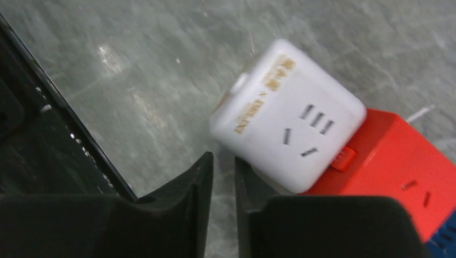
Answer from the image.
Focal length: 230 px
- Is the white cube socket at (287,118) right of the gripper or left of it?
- right
